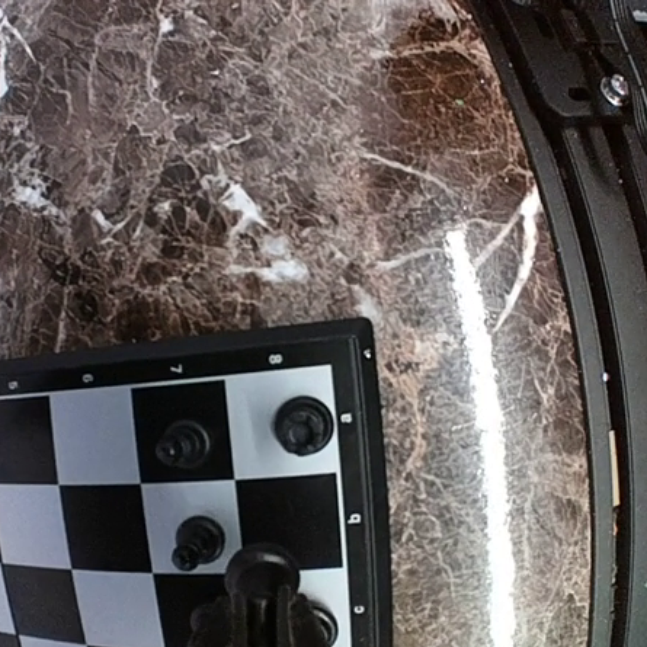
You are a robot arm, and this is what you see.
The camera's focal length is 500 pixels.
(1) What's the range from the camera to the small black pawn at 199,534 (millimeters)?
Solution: 147mm
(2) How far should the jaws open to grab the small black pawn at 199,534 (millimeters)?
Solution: 14mm
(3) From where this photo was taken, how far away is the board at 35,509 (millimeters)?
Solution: 163mm
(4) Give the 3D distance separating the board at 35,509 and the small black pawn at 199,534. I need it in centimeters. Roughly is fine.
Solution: 6cm
